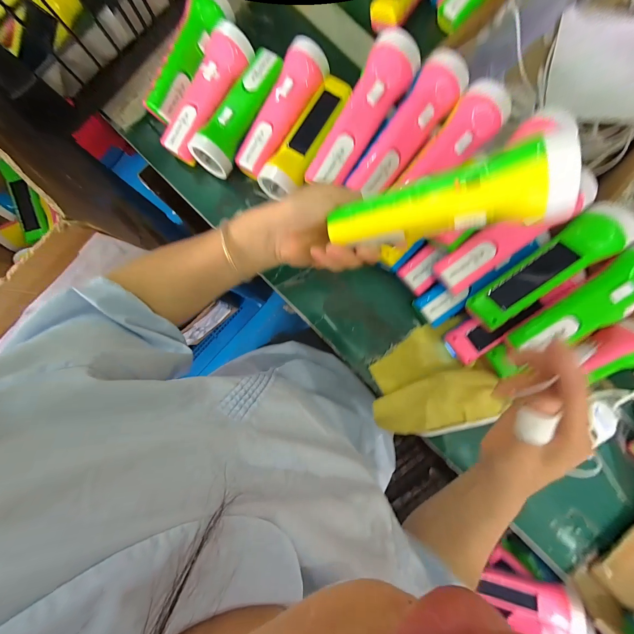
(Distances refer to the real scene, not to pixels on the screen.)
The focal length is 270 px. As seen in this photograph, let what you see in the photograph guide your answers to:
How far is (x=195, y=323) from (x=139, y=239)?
1.557ft

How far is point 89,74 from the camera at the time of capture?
1.144 feet

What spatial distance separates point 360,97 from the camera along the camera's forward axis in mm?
285

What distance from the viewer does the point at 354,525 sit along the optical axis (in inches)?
7.46

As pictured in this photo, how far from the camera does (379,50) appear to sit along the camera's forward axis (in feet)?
0.918

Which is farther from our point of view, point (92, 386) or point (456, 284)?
point (456, 284)

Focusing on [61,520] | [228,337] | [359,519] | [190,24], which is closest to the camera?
[61,520]

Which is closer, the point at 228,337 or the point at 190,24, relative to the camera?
the point at 190,24

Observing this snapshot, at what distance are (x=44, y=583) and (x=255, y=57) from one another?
48.6cm

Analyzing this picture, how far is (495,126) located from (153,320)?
40.2 centimetres

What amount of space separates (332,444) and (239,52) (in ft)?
1.531

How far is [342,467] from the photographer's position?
0.241 m

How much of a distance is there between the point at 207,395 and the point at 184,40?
16.73 inches

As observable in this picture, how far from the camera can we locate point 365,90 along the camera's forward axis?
0.929 feet

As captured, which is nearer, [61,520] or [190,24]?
[61,520]

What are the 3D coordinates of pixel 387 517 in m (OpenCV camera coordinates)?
(0.064, 0.180, 0.245)

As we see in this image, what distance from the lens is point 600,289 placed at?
0.904 ft

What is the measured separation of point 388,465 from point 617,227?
16.69 inches

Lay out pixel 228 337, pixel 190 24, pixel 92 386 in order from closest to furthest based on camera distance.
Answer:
pixel 92 386 → pixel 190 24 → pixel 228 337

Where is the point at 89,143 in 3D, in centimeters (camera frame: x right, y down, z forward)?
(-83.9, -64.1, 100.7)

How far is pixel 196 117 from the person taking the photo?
33.9 cm

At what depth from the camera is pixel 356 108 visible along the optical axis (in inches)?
11.32

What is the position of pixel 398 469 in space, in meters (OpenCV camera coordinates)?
(0.220, 0.413, 0.737)
